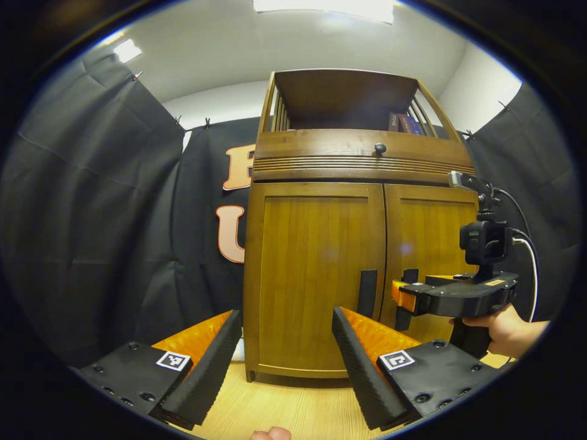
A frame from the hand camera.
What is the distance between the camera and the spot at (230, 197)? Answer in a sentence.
Measured from the camera, the spot at (230, 197) is 99.8 centimeters away.
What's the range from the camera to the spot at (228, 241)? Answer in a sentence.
The distance from the camera to the spot at (228, 241) is 95.3 centimeters.
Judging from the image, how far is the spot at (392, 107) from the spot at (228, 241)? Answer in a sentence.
The spot at (392, 107) and the spot at (228, 241) sit about 111.4 centimeters from each other.
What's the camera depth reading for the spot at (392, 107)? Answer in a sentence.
In camera coordinates, the spot at (392, 107) has a depth of 69.7 centimeters.
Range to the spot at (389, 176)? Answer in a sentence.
The spot at (389, 176) has a depth from the camera of 38.4 centimeters.
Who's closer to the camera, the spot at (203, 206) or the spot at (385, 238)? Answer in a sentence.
Between the spot at (203, 206) and the spot at (385, 238), the one more in the foreground is the spot at (385, 238).
